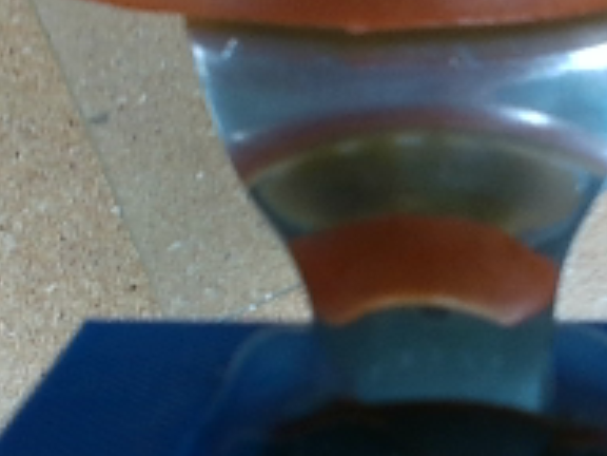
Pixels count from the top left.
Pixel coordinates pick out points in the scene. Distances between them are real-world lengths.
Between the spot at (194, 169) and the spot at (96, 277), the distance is 4.8cm.
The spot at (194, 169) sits 32.3cm from the camera.
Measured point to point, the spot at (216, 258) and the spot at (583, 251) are 11.9cm apart.
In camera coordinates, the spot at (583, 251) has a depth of 31.1cm.
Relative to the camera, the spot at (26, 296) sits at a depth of 31.7cm.
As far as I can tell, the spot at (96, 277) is 31.7cm from the camera.
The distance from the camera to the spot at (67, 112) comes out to 33.0cm.
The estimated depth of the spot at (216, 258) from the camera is 31.6cm.
